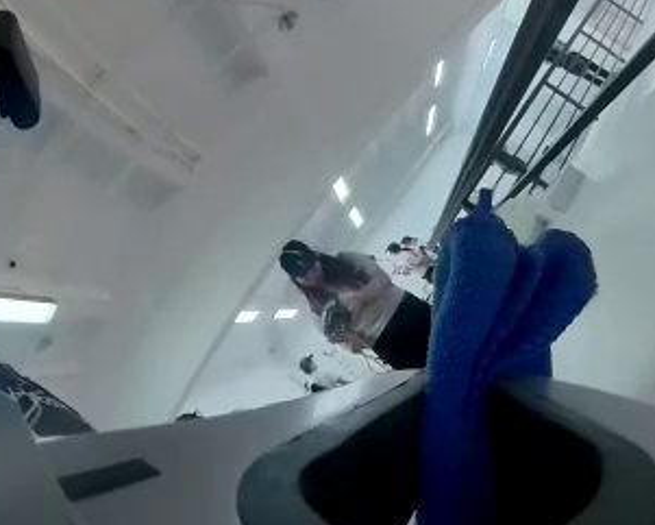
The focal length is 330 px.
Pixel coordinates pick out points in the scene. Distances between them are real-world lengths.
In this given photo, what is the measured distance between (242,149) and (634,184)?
3.758m

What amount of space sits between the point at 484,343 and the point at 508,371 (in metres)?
0.014

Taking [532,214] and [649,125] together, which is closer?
[649,125]

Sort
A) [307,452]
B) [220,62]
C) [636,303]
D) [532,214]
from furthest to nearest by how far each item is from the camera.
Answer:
[220,62] → [532,214] → [636,303] → [307,452]

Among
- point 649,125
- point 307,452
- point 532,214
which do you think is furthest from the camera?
point 532,214

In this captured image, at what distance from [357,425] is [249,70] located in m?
3.942

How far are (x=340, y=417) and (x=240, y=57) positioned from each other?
3.823 metres

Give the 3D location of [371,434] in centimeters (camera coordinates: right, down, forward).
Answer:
(0.9, 4.5, 8.4)

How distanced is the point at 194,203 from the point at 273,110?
129.1 cm

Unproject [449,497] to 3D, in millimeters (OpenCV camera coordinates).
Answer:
(30, 72, 86)

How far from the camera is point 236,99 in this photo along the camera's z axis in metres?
3.466

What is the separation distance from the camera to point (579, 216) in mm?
378

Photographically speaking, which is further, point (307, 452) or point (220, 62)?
point (220, 62)

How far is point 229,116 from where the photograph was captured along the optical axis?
3.559 m

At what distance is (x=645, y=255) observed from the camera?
0.613 ft

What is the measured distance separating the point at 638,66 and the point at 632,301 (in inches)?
21.78

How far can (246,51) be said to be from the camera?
314.6 centimetres

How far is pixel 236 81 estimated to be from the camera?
3324mm

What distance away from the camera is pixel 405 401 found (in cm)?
9.4

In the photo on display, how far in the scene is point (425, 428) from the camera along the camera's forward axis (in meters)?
0.095

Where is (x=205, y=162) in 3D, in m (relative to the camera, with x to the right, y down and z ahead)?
(-1.315, -0.999, 3.542)

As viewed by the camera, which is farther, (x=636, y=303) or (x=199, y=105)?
(x=199, y=105)

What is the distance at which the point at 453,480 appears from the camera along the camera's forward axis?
0.284 feet
